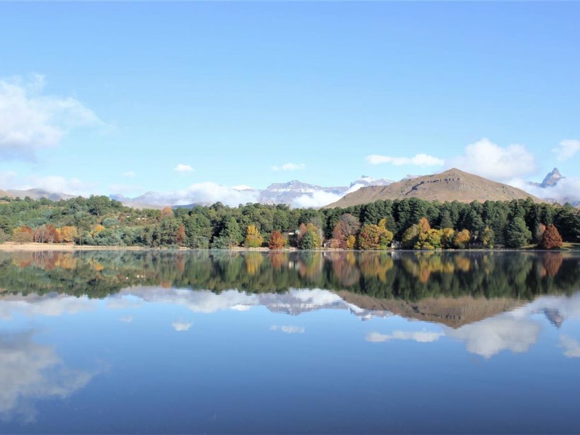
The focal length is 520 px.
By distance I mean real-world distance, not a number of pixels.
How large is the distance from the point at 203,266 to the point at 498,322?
140ft

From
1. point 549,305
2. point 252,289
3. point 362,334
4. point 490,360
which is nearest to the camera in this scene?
point 490,360

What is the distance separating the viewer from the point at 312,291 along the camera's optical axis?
35196mm

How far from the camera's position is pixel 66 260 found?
70494 millimetres

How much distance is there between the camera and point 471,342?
60.6ft

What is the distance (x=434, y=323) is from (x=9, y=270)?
44.3 metres

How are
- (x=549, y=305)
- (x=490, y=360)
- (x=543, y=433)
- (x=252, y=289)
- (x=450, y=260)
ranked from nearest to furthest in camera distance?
1. (x=543, y=433)
2. (x=490, y=360)
3. (x=549, y=305)
4. (x=252, y=289)
5. (x=450, y=260)

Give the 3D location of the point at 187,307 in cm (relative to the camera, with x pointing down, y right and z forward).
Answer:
(482, -549, 2796)

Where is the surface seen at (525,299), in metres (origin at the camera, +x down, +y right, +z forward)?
(4.72, 13.55, 29.73)

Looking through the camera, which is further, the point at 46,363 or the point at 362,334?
the point at 362,334

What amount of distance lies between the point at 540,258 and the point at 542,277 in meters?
36.4

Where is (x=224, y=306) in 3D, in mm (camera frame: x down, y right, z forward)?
(4845, -3542, 28453)

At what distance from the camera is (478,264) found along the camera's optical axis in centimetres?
6038

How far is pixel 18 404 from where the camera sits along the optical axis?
12784 mm

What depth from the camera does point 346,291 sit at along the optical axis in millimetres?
34930

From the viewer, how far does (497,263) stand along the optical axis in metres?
61.1

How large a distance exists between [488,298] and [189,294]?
1827cm

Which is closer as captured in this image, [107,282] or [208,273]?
[107,282]

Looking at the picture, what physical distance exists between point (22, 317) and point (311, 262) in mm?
47715

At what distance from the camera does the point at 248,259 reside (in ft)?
245

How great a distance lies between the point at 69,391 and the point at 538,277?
4001cm

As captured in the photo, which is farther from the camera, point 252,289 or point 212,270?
point 212,270

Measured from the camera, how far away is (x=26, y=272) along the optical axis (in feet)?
162
